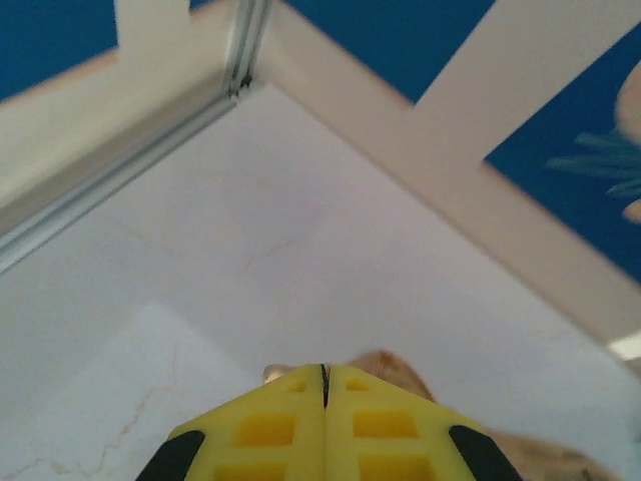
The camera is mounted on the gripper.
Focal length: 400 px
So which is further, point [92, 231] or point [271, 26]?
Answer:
point [271, 26]
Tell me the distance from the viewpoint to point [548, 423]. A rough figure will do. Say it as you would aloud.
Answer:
fifty-six centimetres
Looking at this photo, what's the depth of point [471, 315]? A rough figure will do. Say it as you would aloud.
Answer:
sixty centimetres
